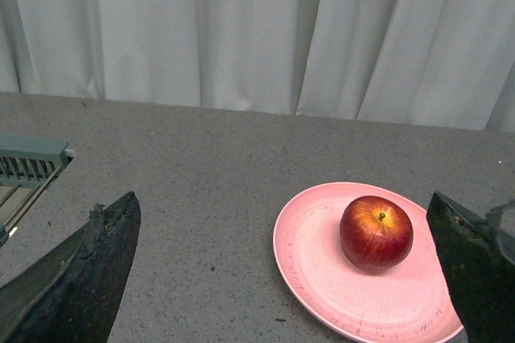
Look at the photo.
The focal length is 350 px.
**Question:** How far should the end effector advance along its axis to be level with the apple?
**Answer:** Around 19.9cm forward.

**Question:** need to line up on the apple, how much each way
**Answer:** Shift it 12.8cm right and 20.2cm down.

